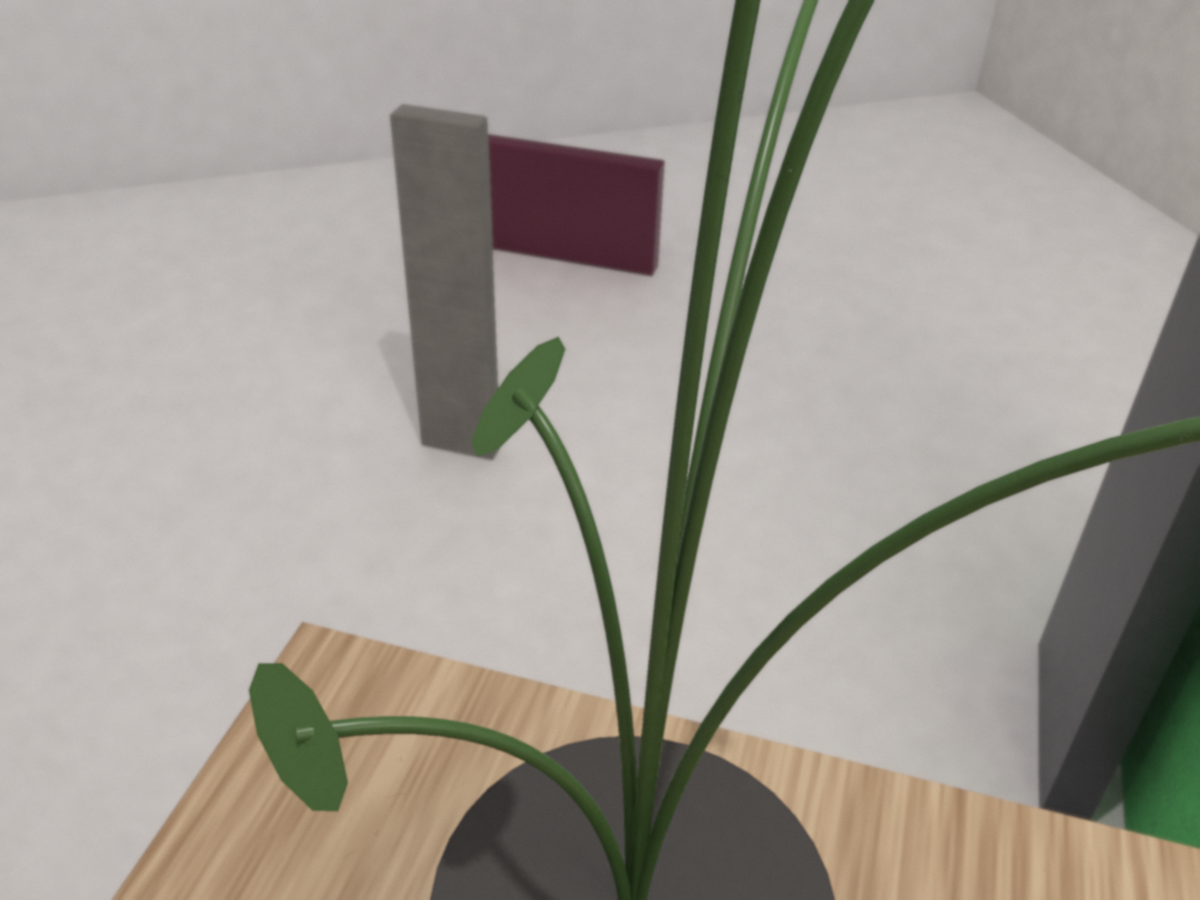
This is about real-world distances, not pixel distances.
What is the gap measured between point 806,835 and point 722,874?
3.0 cm

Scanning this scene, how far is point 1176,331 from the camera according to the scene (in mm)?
1199

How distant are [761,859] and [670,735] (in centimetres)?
16.3

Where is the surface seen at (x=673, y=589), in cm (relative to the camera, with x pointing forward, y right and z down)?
(24.7, 1.6, 3.0)

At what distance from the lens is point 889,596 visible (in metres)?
1.660

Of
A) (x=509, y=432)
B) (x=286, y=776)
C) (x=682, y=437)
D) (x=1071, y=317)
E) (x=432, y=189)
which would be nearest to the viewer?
(x=682, y=437)

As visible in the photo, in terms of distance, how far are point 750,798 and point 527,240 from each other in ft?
6.982

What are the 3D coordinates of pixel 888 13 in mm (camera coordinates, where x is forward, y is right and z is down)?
(2991, 760, -1150)

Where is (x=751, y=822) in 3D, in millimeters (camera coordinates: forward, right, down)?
(346, 46, 114)

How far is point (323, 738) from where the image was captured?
242 mm

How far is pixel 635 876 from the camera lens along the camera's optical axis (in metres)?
0.313

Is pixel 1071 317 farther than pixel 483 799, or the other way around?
pixel 1071 317

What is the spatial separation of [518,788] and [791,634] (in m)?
0.148

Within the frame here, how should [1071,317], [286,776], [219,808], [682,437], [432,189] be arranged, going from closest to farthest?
[682,437], [286,776], [219,808], [432,189], [1071,317]

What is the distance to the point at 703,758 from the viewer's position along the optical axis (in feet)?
1.194

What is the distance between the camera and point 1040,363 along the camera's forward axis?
2.147 meters

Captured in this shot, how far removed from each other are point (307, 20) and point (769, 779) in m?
2.442

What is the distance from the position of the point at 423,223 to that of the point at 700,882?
4.630ft

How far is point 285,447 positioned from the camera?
1.898m

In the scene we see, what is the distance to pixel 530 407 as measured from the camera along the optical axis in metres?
0.268

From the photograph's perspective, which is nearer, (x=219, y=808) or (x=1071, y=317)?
(x=219, y=808)

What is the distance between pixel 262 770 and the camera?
0.480 meters
